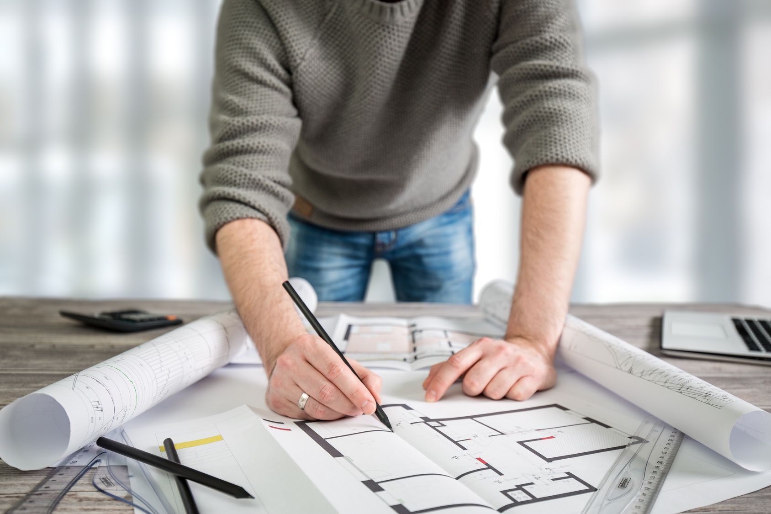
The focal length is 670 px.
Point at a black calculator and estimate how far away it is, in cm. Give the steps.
Pixel: (125, 320)
Opposite edges: (59, 312), (180, 322)
Size in the image = √((180 - 59)² + (322 - 312)²) = 121 px
Actual size ≈ 16.5 cm
Depth = focal length · actual size / size in the image = 670 · 16.5 / 121 = 91.4 cm
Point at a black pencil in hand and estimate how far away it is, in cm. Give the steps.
Pixel: (331, 343)
Opposite edges: (285, 282), (392, 430)
Size in the image = √((392 - 285)² + (430 - 282)²) = 183 px
Actual size ≈ 17.9 cm
Depth = focal length · actual size / size in the image = 670 · 17.9 / 183 = 65.5 cm
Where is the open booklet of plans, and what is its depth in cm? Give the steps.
Pixel: (408, 339)
Opposite edges: (335, 342), (502, 336)
Size in the image = √((502 - 335)² + (342 - 336)²) = 167 px
Actual size ≈ 21.4 cm
Depth = focal length · actual size / size in the image = 670 · 21.4 / 167 = 85.9 cm
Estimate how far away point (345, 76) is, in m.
1.009
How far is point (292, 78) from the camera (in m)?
0.962
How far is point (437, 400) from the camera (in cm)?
65.4
